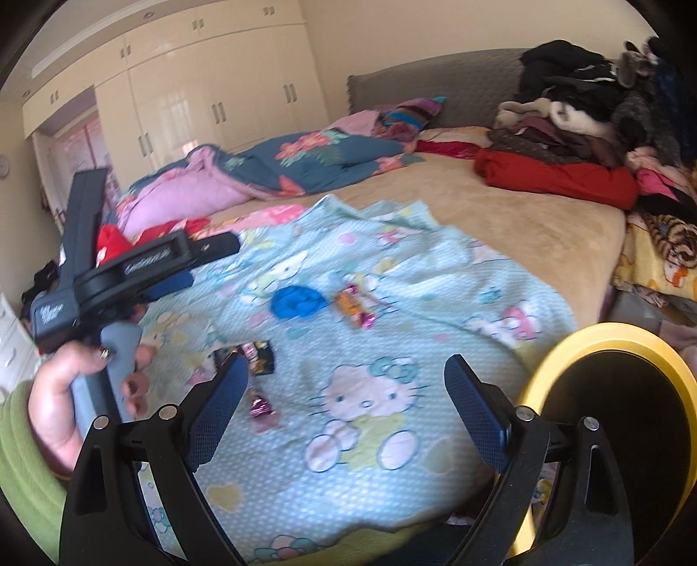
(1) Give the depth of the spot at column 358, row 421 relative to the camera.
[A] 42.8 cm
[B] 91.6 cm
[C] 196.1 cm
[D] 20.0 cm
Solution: [D]
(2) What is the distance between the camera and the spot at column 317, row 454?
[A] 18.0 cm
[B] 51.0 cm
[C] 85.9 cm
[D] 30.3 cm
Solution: [A]
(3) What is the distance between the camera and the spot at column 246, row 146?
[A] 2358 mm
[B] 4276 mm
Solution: [A]
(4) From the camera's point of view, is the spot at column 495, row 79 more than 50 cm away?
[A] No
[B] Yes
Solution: [B]
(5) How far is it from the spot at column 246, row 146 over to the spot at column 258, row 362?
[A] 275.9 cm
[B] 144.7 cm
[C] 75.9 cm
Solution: [A]
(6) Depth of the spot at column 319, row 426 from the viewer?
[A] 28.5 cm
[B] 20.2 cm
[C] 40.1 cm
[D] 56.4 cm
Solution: [B]
